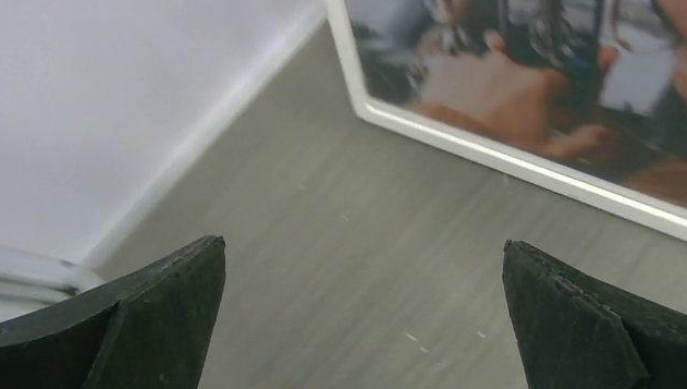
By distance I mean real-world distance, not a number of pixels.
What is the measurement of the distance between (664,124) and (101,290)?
359 millimetres

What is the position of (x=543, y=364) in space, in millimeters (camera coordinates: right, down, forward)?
(49, 41, 112)

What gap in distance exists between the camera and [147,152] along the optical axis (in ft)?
2.024

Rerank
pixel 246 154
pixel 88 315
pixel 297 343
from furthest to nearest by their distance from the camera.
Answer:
pixel 246 154
pixel 297 343
pixel 88 315

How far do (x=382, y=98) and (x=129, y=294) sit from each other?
0.419 meters

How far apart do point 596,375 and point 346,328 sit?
0.407 meters

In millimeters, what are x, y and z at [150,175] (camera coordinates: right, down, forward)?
(-257, -25, 641)

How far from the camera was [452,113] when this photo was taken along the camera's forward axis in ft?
1.459

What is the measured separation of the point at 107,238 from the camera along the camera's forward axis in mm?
650

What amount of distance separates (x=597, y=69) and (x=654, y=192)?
128mm

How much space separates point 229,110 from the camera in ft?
2.101

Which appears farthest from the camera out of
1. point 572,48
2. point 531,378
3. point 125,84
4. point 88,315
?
point 125,84

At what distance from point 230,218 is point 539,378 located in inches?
19.78

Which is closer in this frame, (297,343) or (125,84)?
(297,343)

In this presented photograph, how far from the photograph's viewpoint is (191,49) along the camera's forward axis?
0.569m

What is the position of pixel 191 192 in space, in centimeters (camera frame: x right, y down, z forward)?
(-19.7, -0.3, 62.1)

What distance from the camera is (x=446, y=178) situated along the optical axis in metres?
0.488

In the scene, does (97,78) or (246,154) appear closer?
(97,78)

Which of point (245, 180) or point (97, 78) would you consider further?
point (245, 180)

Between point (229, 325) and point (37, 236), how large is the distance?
272mm

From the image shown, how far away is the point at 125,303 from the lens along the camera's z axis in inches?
3.65

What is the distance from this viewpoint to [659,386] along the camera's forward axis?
2.64 inches

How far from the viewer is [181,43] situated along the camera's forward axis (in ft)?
1.824
